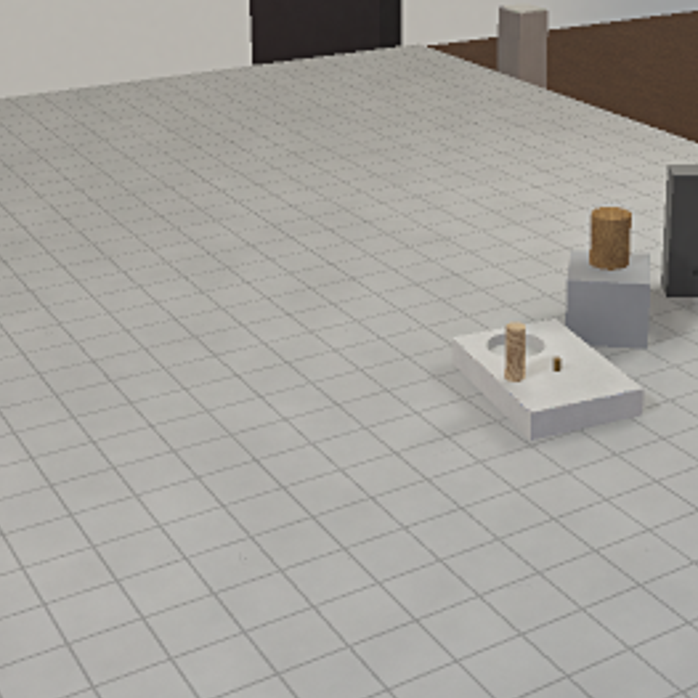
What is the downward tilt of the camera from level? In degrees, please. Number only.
25
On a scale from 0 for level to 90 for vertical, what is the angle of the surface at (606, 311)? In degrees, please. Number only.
90
